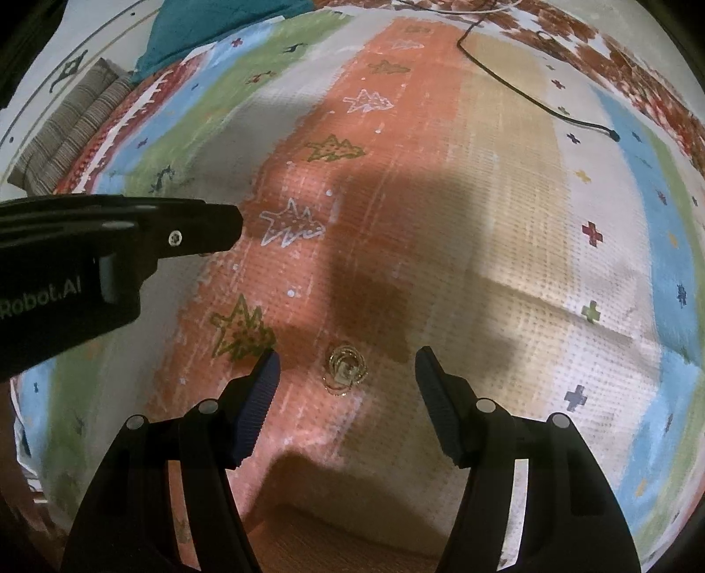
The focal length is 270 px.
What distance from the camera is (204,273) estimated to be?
14.8 cm

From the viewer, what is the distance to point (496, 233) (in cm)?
14.0

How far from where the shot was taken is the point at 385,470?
0.366 feet

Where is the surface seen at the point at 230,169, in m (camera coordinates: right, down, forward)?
(-0.090, -0.088, 0.172)

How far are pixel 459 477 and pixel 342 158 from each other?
0.201 meters

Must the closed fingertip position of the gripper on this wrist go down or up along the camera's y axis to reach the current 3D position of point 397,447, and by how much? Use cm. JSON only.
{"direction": "down", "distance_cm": 4.0}

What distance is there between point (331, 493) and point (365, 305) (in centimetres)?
10.1

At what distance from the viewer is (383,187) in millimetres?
156

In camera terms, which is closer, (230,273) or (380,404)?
(380,404)

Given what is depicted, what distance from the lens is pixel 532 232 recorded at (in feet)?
0.457

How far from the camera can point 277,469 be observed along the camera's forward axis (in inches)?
4.44

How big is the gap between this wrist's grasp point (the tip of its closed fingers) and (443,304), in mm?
54

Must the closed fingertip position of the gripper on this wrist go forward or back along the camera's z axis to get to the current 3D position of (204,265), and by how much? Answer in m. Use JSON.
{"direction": "forward", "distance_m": 0.021}

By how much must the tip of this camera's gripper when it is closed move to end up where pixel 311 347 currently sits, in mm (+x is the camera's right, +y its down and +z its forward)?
(-21, -7, 3)

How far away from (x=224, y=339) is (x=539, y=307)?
6.88 inches

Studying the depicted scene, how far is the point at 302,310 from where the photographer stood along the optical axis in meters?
0.138

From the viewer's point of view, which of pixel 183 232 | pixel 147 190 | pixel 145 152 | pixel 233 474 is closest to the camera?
pixel 183 232

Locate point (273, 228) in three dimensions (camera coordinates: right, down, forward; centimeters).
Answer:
(-4.6, -3.5, 15.3)

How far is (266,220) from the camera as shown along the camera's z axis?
15.5 cm

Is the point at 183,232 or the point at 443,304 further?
the point at 443,304

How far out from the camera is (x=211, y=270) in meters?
0.149

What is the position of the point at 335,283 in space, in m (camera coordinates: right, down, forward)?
(-0.009, -0.003, 0.141)

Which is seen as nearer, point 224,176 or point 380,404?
point 380,404

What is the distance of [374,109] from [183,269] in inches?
7.21

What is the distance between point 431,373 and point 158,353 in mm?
156

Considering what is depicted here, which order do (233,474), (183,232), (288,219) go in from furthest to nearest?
(288,219) → (233,474) → (183,232)

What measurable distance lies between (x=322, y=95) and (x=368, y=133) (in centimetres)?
7.0
